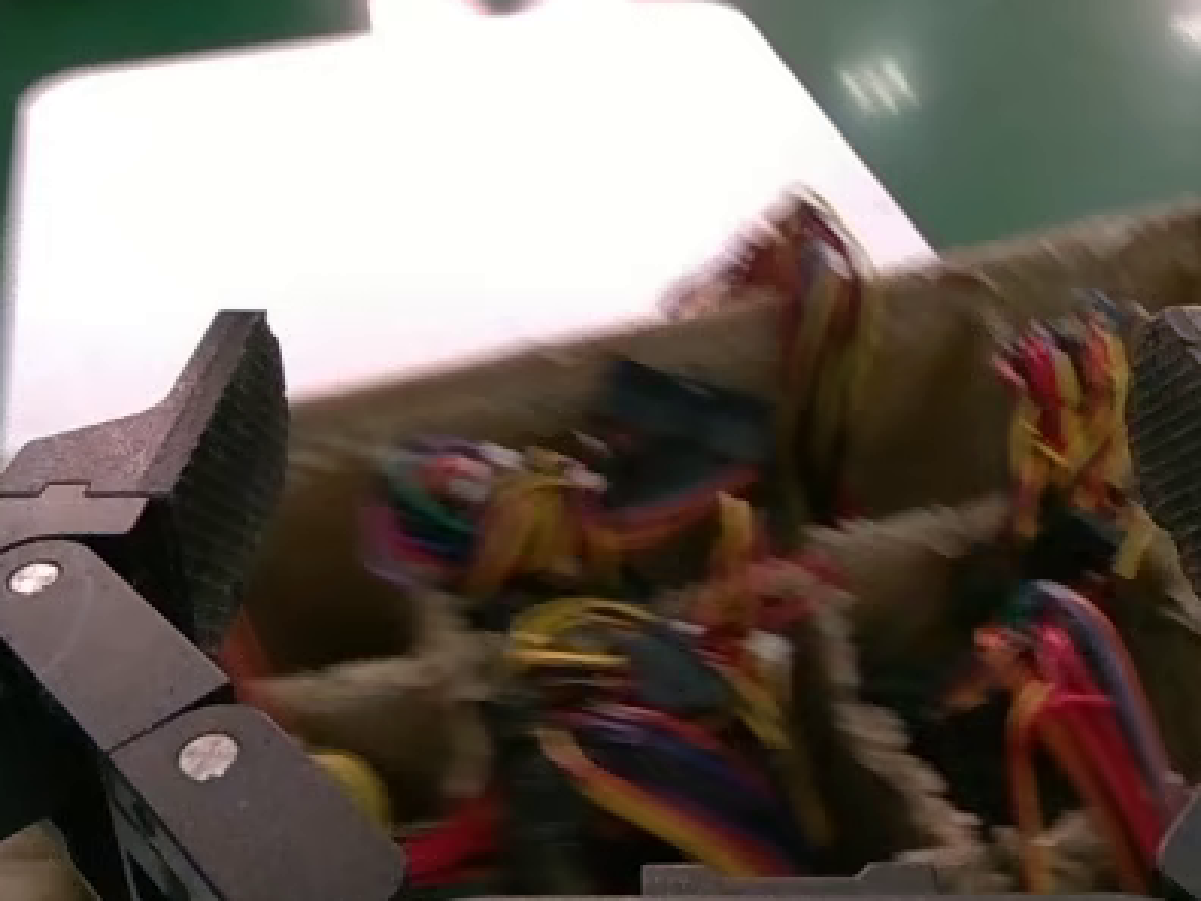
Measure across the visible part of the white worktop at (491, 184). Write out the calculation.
Actual size ~ 54.8 cm
Opposite edges: (3, 265), (838, 128)
Size in the image = sqrt((838 - 3)**2 + (265 - 128)**2) = 846 px
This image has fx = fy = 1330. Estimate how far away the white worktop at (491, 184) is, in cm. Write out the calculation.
Depth = focal length * actual size / size in the image = 1330 * 54.8 / 846 = 86.2 cm
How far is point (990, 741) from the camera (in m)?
0.322
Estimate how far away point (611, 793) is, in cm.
26.7
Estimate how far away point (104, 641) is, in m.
0.092
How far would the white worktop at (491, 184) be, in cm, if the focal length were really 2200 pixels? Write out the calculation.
Depth = focal length * actual size / size in the image = 2200 * 54.8 / 846 = 142.5 cm
